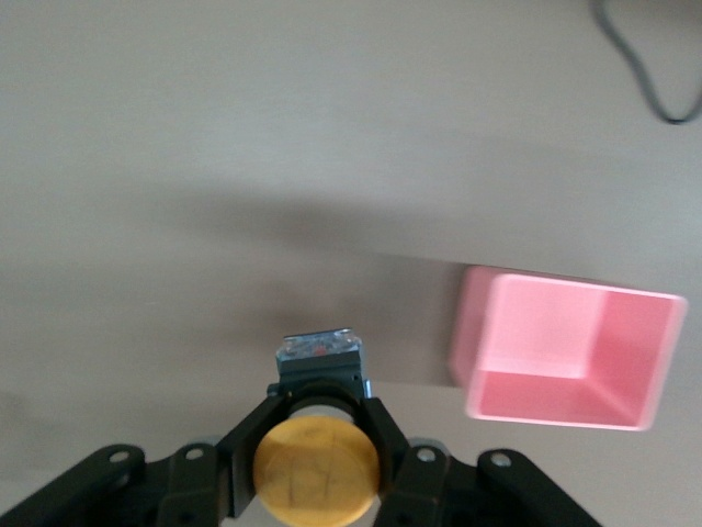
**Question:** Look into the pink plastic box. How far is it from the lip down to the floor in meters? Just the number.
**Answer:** 0.067

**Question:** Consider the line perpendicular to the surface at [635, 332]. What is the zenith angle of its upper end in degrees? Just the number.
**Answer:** 85

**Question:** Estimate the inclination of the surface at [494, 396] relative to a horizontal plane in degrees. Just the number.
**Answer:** 83

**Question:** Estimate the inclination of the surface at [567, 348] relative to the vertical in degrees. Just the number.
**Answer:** 89

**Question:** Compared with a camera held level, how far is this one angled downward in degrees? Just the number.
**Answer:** 78

